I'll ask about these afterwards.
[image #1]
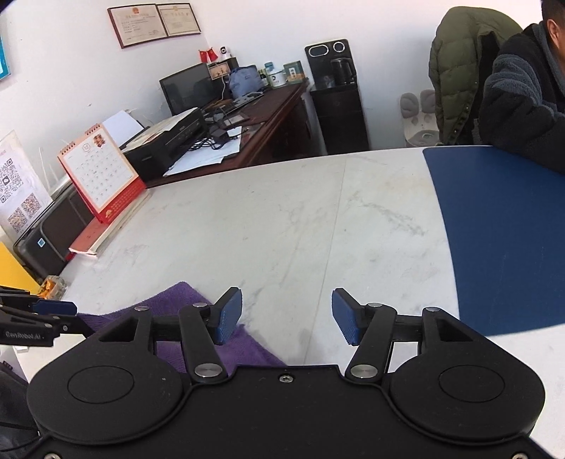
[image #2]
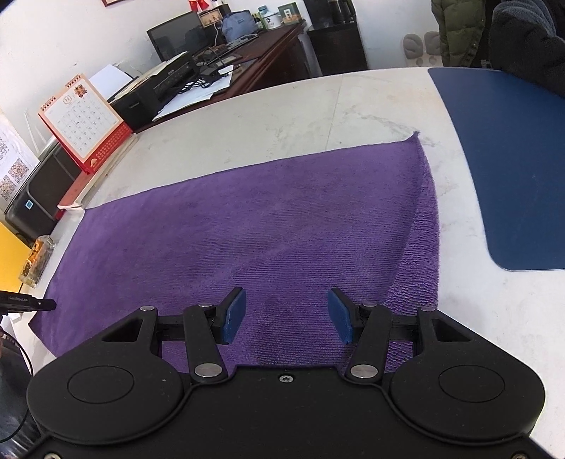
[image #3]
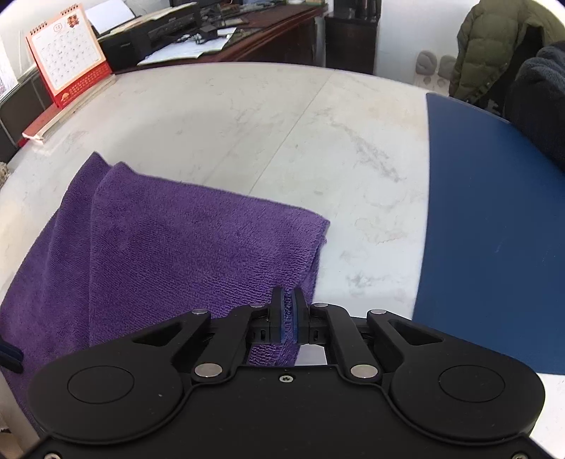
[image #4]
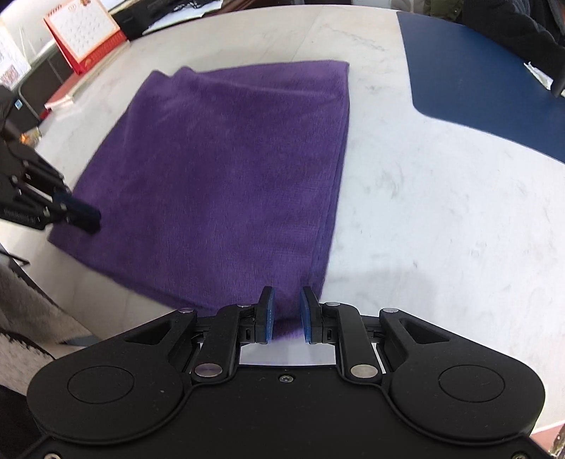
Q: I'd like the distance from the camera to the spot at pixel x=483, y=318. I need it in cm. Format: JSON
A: {"result_cm": 14.6}
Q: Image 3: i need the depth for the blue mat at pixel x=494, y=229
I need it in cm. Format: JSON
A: {"result_cm": 19.2}
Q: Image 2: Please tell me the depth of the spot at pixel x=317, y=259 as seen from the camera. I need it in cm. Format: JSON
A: {"result_cm": 20.5}
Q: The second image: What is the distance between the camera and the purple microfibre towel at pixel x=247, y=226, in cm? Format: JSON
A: {"result_cm": 25.5}
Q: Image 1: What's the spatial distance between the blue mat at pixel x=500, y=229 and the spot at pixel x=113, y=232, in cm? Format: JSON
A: {"result_cm": 80.3}
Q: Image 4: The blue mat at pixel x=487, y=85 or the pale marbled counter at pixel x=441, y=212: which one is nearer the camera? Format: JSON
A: {"result": "pale marbled counter"}
